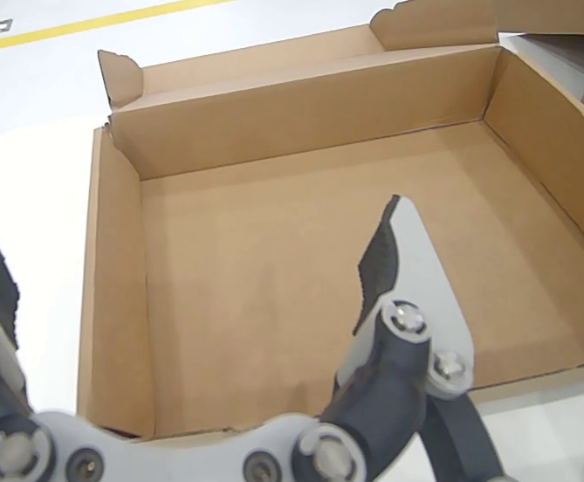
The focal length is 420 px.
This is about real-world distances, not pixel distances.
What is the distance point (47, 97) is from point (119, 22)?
22.38 inches

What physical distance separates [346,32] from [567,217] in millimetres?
350

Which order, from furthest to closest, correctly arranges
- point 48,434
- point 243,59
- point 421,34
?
1. point 243,59
2. point 421,34
3. point 48,434

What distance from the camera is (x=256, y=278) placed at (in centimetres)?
29.9

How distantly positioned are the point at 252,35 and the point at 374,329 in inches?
70.43

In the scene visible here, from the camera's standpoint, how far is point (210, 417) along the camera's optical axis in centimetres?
25.0

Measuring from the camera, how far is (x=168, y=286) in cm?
29.1

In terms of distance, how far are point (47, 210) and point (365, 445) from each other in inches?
13.28

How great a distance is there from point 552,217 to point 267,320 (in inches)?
8.12

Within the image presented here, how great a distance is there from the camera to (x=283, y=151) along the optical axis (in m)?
0.358

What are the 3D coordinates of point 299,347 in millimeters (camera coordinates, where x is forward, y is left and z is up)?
(277, -4, -65)

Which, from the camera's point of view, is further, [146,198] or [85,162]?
[85,162]

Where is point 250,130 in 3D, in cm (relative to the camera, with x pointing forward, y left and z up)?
(33.7, 3.1, 8.9)

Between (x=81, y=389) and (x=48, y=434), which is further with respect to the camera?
(x=81, y=389)

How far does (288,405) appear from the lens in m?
0.258

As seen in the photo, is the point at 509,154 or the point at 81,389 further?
the point at 509,154

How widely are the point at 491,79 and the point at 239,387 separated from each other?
301mm

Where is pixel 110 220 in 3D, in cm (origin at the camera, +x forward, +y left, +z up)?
(25.9, 11.7, 1.1)

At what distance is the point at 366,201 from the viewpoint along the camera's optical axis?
1.112 feet

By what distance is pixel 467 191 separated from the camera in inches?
13.55

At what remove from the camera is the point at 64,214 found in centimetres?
32.6

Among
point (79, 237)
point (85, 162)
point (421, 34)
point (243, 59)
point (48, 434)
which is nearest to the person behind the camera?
point (48, 434)

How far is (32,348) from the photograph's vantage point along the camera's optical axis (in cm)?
26.6
